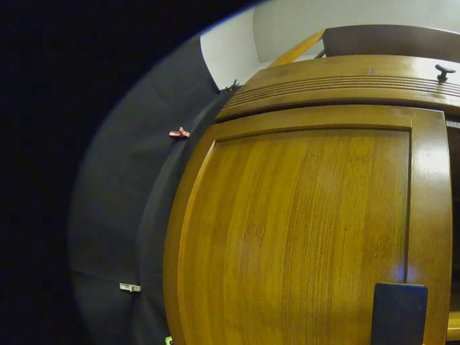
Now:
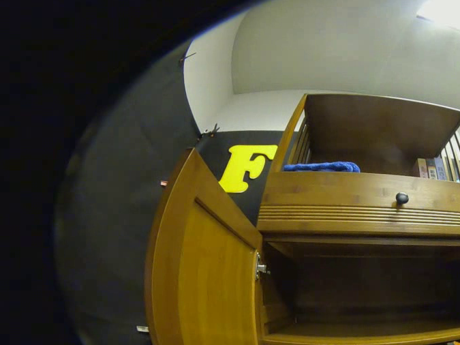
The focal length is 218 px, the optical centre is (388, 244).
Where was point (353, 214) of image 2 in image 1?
[363, 82]
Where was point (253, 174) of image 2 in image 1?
hidden
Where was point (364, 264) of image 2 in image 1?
hidden
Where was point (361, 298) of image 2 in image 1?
hidden
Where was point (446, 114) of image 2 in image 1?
out of view
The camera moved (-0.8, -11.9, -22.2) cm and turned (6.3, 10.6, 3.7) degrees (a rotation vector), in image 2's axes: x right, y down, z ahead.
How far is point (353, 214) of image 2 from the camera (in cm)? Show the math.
Same point in image 1: (363, 82)
Lens distortion: too large to triangulate
Estimated depth ~ 41.6 cm
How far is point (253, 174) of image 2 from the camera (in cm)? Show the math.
Same point in image 1: hidden, so can't triangulate
Estimated depth ~ 81.8 cm
